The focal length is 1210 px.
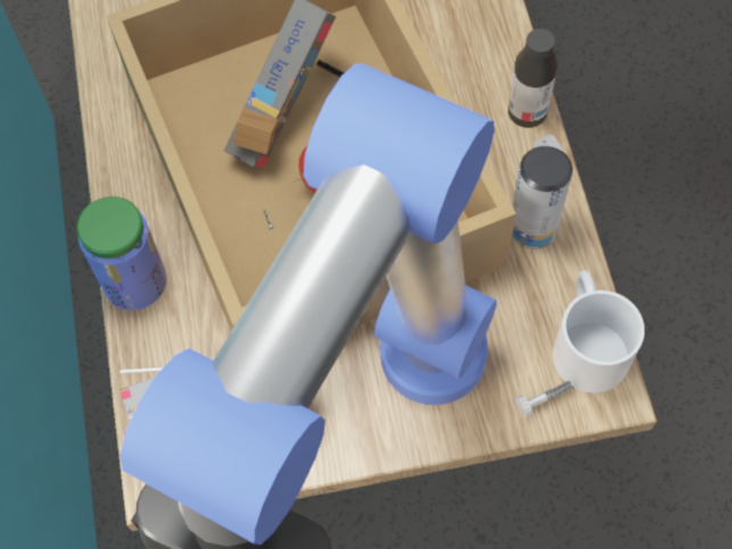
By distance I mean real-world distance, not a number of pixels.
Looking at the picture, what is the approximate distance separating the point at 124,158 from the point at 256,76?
0.184 meters

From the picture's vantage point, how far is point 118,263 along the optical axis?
3.890 feet

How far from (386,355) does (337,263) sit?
1.727ft

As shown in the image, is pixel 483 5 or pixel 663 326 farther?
pixel 663 326

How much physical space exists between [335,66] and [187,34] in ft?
0.580

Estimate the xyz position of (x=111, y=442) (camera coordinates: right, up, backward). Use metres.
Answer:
(-0.463, -0.305, -2.186)

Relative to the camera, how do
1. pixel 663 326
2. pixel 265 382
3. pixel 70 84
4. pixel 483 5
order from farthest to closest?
pixel 70 84 → pixel 663 326 → pixel 483 5 → pixel 265 382

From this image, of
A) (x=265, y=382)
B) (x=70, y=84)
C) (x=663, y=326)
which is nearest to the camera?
(x=265, y=382)

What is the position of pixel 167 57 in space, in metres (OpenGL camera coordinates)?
(-0.230, 0.251, -1.396)

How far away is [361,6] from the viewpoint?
1.425m

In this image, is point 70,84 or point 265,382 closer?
point 265,382

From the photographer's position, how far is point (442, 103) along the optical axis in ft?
2.406

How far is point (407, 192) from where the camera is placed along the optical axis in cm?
71.9

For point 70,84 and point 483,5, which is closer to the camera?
point 483,5

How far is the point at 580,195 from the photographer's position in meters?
1.342

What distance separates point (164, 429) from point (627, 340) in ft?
2.238

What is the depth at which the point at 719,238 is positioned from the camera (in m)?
2.338

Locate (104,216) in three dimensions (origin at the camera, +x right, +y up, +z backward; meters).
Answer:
(-0.258, 0.057, -1.186)

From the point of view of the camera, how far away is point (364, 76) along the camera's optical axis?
0.740 metres

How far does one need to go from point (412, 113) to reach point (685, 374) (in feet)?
5.325

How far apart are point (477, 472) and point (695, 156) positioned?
0.794 metres

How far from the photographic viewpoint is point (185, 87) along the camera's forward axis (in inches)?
55.55

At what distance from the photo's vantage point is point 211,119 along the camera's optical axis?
4.564 feet
